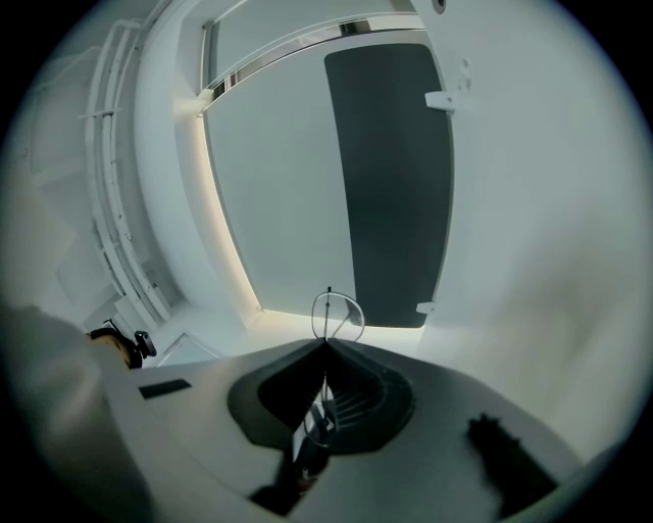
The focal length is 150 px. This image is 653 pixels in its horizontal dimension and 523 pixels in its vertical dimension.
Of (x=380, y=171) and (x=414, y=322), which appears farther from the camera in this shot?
(x=414, y=322)

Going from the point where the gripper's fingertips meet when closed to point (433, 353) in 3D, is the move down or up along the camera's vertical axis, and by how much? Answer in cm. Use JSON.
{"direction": "down", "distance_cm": 27.7}

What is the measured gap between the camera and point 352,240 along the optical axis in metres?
0.406

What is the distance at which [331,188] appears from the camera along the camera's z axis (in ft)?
1.712

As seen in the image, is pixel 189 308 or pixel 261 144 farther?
pixel 189 308

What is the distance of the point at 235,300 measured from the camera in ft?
2.920

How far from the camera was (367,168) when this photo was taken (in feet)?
1.020

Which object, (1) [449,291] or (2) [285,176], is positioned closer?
(1) [449,291]

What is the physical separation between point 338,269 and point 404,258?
1.068ft

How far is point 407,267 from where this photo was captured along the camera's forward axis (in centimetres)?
39.7

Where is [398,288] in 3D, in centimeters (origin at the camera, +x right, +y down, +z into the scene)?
(21.3, 8.6, 43.7)

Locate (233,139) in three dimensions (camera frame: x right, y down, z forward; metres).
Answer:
(-0.425, -0.542, 0.525)

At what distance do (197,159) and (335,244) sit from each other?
84.1 cm

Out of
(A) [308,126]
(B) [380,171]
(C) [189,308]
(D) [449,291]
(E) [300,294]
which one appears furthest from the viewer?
(C) [189,308]

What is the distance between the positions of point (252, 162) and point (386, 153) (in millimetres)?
552

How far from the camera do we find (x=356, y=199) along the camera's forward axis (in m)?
0.352

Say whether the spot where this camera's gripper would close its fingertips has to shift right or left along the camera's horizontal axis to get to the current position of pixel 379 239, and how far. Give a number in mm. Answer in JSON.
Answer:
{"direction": "right", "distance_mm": 139}

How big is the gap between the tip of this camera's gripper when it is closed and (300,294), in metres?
0.743

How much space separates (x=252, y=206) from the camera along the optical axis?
25.84 inches

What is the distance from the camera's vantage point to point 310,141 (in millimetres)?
463

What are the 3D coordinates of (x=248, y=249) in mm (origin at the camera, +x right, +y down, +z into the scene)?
(-434, -55, 792)

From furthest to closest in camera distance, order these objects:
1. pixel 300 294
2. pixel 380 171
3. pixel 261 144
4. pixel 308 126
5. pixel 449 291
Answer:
1. pixel 300 294
2. pixel 261 144
3. pixel 308 126
4. pixel 449 291
5. pixel 380 171

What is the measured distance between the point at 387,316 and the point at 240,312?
0.900m

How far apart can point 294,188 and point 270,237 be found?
0.263 metres

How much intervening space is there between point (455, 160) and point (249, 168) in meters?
0.724

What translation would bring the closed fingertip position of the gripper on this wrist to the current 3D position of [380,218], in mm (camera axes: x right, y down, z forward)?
(135, -155, 252)

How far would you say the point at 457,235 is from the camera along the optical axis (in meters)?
0.300
